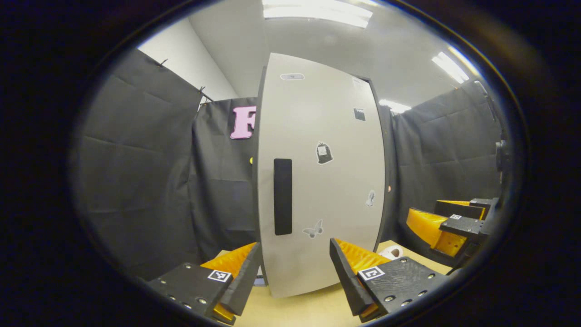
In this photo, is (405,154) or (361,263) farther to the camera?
(405,154)

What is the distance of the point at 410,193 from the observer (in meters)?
0.839

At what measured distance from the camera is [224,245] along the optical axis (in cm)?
86.4

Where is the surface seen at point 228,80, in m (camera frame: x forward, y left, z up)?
(2.246, 1.205, 1.926)

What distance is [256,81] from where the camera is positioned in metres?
2.336

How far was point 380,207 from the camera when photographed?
1.167ft

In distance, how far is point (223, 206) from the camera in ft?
2.972

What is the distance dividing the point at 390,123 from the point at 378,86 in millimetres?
1671

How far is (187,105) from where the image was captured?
2.897 feet

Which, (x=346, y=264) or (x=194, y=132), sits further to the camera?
(x=194, y=132)

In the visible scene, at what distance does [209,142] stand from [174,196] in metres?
0.533

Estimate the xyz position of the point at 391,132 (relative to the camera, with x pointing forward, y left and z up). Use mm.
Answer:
(1054, -933, 335)

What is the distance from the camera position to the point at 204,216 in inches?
34.40

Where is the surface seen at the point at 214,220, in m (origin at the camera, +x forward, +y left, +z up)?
(0.879, 0.546, -0.457)

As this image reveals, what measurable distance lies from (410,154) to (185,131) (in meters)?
1.867

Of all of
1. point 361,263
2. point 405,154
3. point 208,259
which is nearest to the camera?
point 361,263

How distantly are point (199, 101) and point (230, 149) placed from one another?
65.6 centimetres

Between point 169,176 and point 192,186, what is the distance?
21.3 cm

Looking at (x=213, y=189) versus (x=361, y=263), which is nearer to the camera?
(x=361, y=263)

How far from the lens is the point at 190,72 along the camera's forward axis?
1.150 metres

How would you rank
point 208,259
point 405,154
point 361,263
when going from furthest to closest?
point 405,154 > point 208,259 > point 361,263

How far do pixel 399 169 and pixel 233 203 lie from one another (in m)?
1.319

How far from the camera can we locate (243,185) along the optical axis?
959 millimetres
